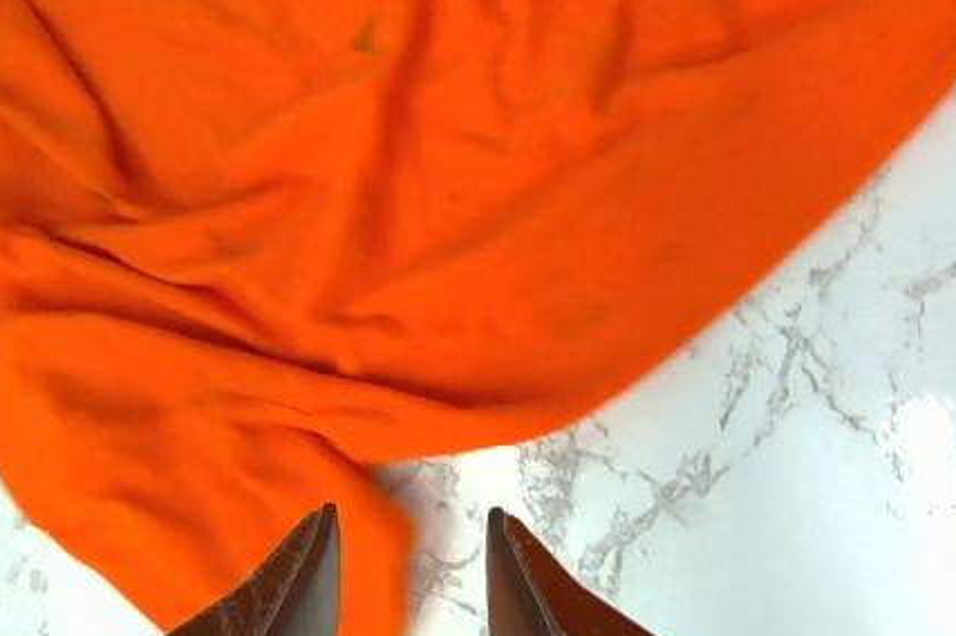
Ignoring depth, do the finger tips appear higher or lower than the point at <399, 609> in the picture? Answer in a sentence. The finger tips are higher in the picture.
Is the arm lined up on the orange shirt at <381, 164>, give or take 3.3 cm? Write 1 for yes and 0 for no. 0
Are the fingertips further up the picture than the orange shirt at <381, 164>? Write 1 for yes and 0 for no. 0.
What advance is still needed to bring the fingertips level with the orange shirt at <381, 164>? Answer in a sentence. Counting only the direction the gripper points, the orange shirt at <381, 164> is ahead of the jaw tips by 19 cm.
